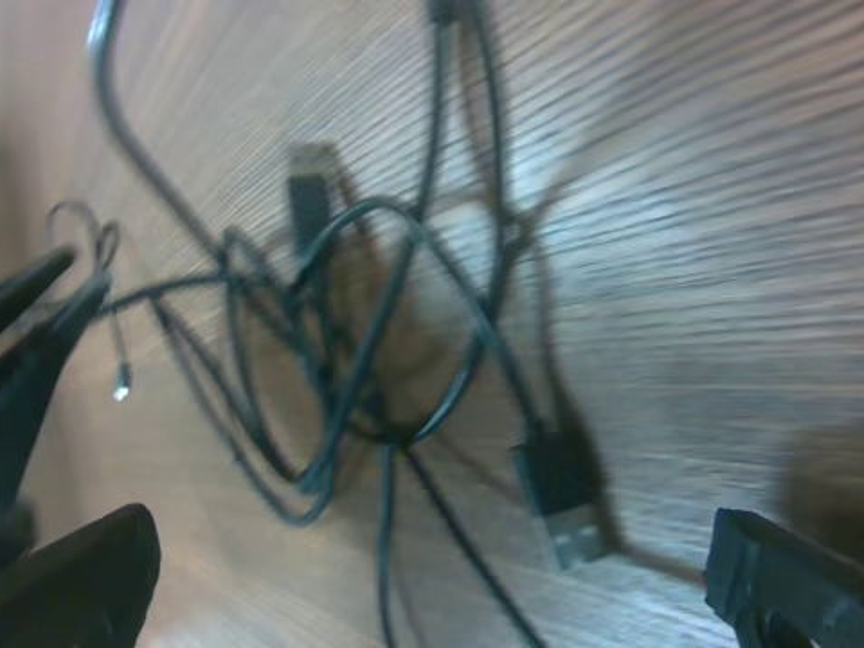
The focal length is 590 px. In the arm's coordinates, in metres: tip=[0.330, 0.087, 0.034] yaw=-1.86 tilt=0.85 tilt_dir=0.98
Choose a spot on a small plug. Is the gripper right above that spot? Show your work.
Small plug: at (553, 458)
Spot straight below the gripper: (600, 456)
Gap right in the picture ≈ -0.009 m
Gap up in the picture ≈ -0.002 m
Picture right, in the arm's axes = (cos(yaw), sin(yaw)) = (cos(-1.86), sin(-1.86)) = (-0.285, -0.958)
Picture up, in the arm's axes = (-sin(yaw), cos(yaw)) = (0.958, -0.285)
Move = gap right * picture right + gap up * picture up = -0.009 * (-0.285, -0.958) + (-0.002) * (0.958, -0.285) = (0.001, 0.009) m
Target = tip + move = (0.330, 0.087) + (0.001, 0.009) = (0.331, 0.096) m
Distance to move = sqrt(0.001^2 + 0.009^2) = 0.009 m
Lined up (within 0.02 m)? 0.009 < 0.02, so yes
